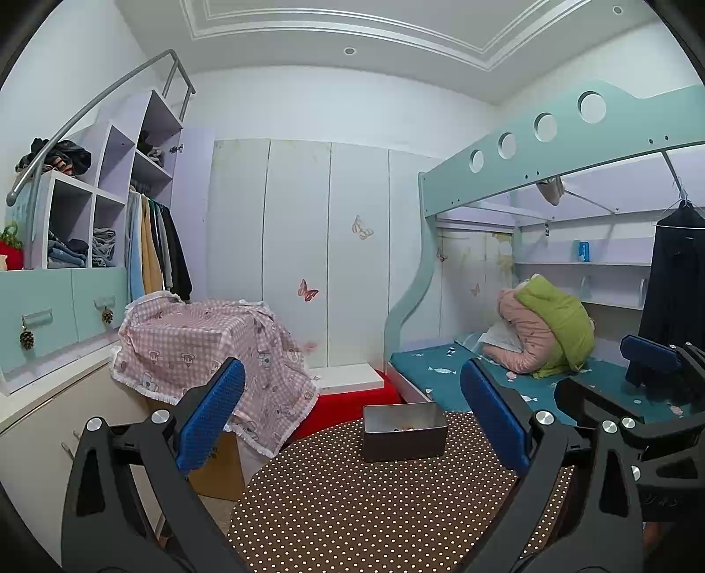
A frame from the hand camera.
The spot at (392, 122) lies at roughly 1.71 m from the camera.
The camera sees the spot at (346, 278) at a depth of 1.68 m.
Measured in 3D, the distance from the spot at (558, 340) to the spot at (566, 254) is 0.71 m.
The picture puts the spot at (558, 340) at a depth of 1.11 m.
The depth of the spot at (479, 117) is 1.91 m.
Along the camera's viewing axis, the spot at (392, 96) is 1.71 m out.
